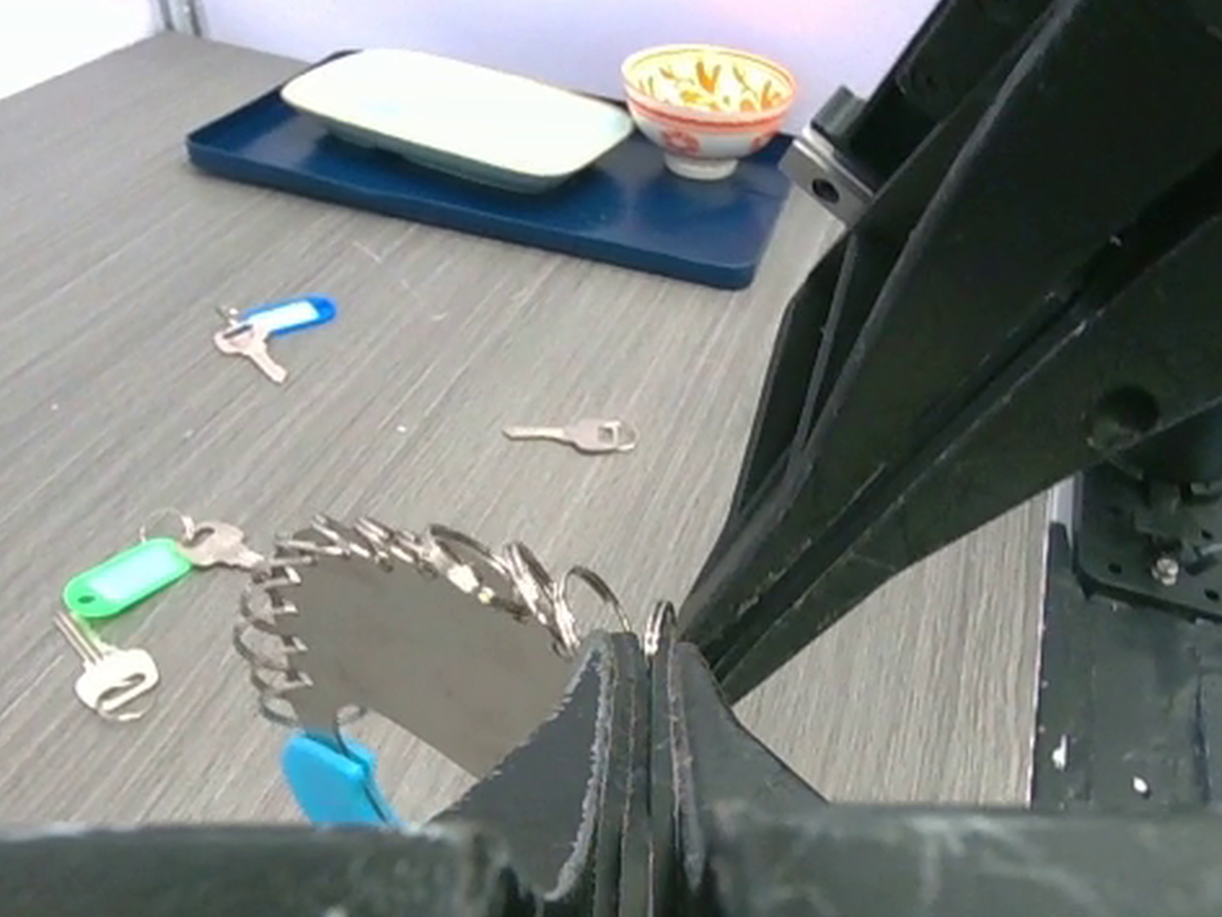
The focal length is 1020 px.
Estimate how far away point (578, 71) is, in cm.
75.0
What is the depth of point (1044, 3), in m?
0.125
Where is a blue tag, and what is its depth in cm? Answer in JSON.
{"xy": [332, 783], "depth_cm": 21.2}
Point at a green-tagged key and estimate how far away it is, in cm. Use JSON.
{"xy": [125, 581], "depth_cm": 37.0}
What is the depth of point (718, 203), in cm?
65.4
